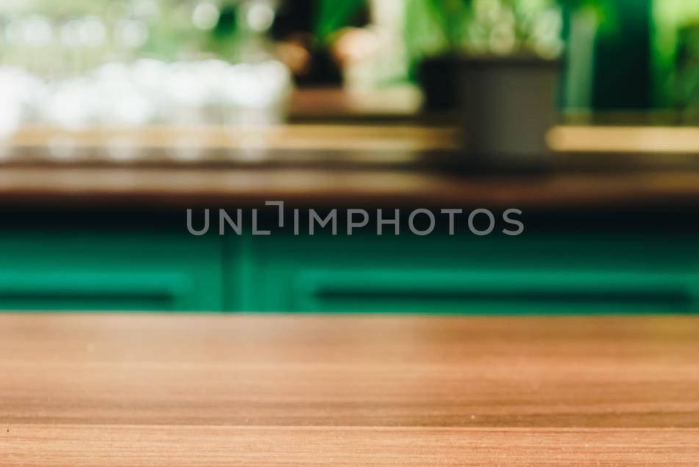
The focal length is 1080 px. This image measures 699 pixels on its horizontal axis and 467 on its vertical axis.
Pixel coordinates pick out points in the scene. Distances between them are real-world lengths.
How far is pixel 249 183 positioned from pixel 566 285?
17.2 inches

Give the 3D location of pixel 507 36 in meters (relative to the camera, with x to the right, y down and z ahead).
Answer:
(0.25, -0.31, 1.72)

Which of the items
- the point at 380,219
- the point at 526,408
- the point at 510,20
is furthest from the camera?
the point at 510,20

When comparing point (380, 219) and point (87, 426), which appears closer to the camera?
point (87, 426)

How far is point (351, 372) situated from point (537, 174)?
112 centimetres

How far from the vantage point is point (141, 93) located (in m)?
1.79

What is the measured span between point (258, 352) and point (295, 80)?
142cm

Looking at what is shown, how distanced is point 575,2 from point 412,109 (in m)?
0.40

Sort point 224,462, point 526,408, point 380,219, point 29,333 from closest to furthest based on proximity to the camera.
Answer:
point 224,462, point 526,408, point 29,333, point 380,219

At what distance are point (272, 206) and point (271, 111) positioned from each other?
0.47 metres

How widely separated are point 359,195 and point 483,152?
0.90 ft

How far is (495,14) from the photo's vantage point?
1705mm

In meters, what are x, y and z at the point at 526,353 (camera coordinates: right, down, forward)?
(0.08, 0.06, 0.50)

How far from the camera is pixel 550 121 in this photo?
62.0 inches

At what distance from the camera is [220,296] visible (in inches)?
56.0

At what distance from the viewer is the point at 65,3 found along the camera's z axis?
1.90m

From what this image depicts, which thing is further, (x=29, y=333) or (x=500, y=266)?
(x=500, y=266)

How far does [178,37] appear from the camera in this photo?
5.89 feet

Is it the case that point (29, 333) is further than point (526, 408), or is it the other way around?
point (29, 333)

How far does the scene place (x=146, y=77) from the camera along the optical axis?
1.79 meters

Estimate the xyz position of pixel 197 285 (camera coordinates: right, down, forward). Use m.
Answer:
(-0.20, 0.07, 1.42)

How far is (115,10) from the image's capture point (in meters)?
1.78

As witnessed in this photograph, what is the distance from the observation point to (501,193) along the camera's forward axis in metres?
1.37
